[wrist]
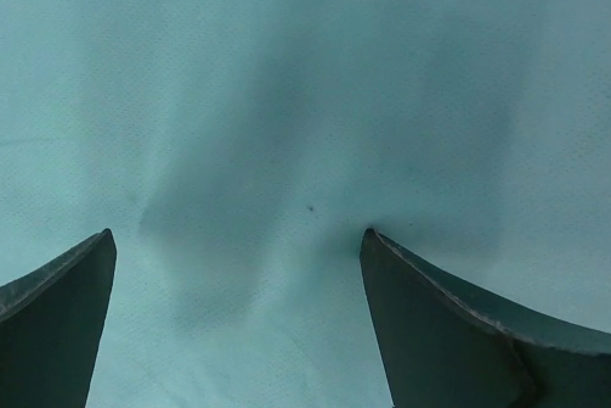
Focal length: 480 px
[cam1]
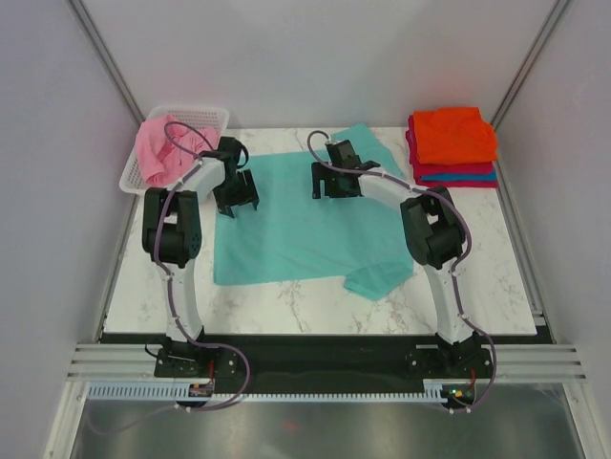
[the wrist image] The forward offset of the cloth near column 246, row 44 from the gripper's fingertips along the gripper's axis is 4.8 centimetres.
